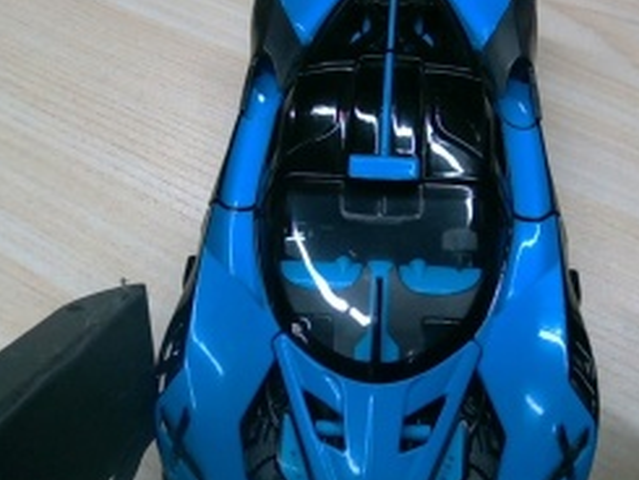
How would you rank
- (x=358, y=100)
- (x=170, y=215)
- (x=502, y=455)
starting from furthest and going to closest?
1. (x=170, y=215)
2. (x=358, y=100)
3. (x=502, y=455)

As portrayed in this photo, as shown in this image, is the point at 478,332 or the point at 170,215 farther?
the point at 170,215

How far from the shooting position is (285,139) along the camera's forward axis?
0.103 m

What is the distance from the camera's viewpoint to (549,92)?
0.493 ft

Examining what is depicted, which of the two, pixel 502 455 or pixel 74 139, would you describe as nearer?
pixel 502 455

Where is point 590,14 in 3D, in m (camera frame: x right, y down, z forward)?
(0.083, -0.069, 0.168)

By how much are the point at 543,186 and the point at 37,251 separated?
10.9 cm

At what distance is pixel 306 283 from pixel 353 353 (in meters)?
0.014

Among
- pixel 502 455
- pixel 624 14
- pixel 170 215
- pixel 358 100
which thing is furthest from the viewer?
pixel 624 14

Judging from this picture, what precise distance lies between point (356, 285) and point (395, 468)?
0.029m

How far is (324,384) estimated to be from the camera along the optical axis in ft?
0.280

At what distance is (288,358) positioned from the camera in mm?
88

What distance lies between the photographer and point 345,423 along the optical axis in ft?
0.270

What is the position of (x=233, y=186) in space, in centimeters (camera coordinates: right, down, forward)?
(-1.6, -1.0, 10.8)

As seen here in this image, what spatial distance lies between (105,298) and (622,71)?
14.6 cm

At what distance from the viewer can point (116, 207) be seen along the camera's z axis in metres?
0.139

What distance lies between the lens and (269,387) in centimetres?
8.7

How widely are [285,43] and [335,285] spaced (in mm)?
60

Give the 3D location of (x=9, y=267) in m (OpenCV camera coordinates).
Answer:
(-0.067, 0.006, 0.131)

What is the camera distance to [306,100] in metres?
0.105

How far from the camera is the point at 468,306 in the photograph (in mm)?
89

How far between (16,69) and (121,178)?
0.185 feet

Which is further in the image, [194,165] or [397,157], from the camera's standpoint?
[194,165]
